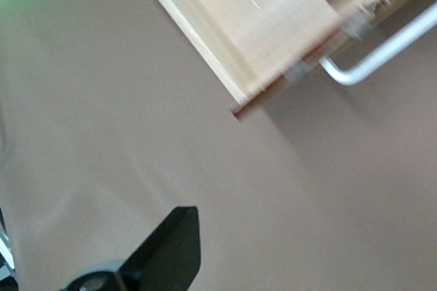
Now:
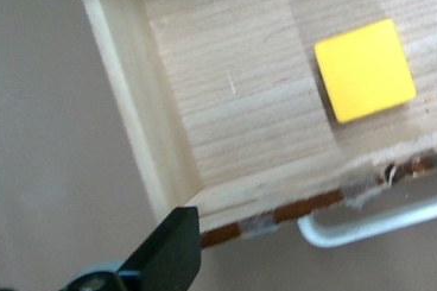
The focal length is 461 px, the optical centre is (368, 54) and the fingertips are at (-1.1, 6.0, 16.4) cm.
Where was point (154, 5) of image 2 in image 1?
out of view
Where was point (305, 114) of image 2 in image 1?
[309, 2]
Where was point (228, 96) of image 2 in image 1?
[255, 12]
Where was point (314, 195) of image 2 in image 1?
[323, 36]
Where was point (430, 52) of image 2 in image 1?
out of view
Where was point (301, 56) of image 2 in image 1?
out of view
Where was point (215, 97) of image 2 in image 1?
[246, 16]
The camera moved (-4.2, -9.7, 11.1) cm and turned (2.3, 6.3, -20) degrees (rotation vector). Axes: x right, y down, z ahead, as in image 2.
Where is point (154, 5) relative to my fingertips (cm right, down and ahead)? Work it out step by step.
Match in image 1: out of view, so can't triangulate
Depth by eye ≈ 32.1 cm
Right of the camera = (x - centre x) · depth / focal length = (154 - 368) · 32.1 / 461 = -14.9 cm
Down from the camera = (y - centre y) · depth / focal length = (5 - 54) · 32.1 / 461 = -3.4 cm
From the fingertips = (right, down, depth) - fingertips = (-14.9, -3.4, 32.1) - (-1.1, 6.0, 16.4) = (-13.8, -9.4, 15.7) cm
Between the fingers? no
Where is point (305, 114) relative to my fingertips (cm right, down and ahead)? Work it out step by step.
Match in image 1: (309, 2)
Lens distortion: small
With the camera's turn undone = (309, 2) rotated by (-2.3, -6.3, 20) degrees = (277, -7)
Shift in y = -7 - 114 = -121 px
Pixels from centre = -7 - 54 = -61 px
Depth = (focal length · move down - pixels from centre · move ahead) / shift = (461 · (-9.7) - (-61) · 11.1) / (-121) = (-4471.7 - (-677.1)) / (-121) = -3794.6 / (-121) = 31.4 cm
Right of the camera = (x - centre x) · depth / focal length = (305 - 368) · 31.4 / 461 = -4.3 cm
Down from the camera = (y - centre y) · depth / focal length = (114 - 54) · 31.4 / 461 = 4.1 cm
From the fingertips = (right, down, depth) - fingertips = (-4.3, 4.1, 31.4) - (-1.1, 6.0, 16.4) = (-3.2, -1.9, 15.0) cm
Between the fingers? no
